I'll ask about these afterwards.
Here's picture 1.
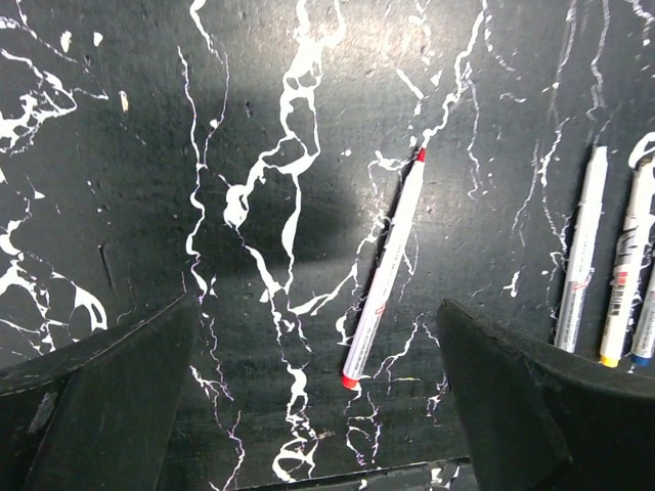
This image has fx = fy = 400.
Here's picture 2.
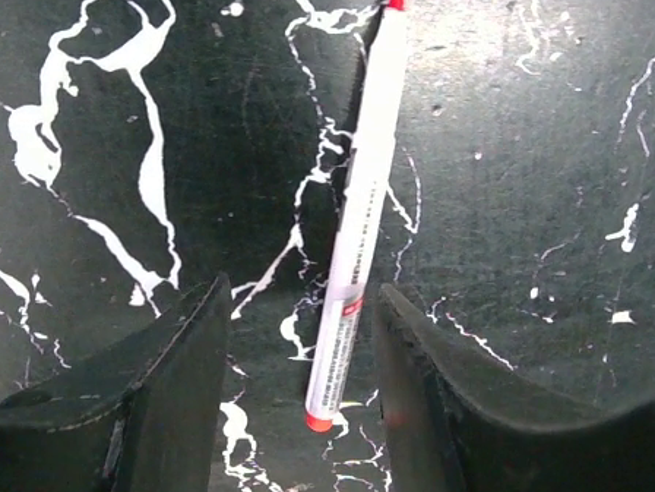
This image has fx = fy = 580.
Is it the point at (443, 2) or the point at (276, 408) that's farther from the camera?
the point at (276, 408)
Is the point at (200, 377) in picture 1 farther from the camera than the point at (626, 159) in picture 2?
yes
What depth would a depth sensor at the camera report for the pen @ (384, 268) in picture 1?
about 7.9 in
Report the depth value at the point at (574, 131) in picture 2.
about 5.8 in
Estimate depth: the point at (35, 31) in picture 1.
about 6.0 in
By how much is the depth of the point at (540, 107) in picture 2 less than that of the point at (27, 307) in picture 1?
1.9 in
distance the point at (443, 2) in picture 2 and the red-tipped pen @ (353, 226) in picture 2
about 2.2 in
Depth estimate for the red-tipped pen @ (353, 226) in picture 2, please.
about 5.7 in
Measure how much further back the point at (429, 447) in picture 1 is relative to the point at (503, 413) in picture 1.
about 6.8 in
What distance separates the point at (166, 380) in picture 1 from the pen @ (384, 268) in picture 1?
about 4.6 in
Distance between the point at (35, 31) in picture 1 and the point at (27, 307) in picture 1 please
about 4.8 in
